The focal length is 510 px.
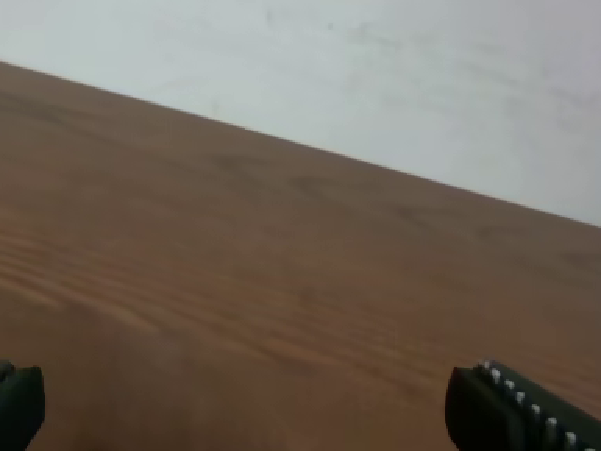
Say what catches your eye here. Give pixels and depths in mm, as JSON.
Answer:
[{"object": "white wall", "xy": [372, 24], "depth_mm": 551}]

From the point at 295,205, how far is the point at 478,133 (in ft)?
0.858

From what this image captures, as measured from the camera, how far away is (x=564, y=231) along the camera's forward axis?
0.641 m

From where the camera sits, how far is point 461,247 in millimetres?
530

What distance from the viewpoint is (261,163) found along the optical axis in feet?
1.804

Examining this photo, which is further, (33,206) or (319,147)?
(319,147)

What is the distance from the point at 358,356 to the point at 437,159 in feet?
1.165

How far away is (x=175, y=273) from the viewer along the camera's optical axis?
1.190 feet

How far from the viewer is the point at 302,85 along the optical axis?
1.924 ft

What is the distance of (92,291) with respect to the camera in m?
0.324

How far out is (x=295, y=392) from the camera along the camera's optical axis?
311 millimetres

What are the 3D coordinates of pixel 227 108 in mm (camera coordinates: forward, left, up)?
(601, 89, 141)

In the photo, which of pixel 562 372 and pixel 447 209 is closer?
pixel 562 372

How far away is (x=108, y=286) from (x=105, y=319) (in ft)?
0.098

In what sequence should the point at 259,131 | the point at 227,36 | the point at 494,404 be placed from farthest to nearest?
the point at 259,131 > the point at 227,36 > the point at 494,404

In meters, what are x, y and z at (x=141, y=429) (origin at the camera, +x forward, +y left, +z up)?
(0.258, 0.083, -0.106)

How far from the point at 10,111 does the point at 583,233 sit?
0.670m

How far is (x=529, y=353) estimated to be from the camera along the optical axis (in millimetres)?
418
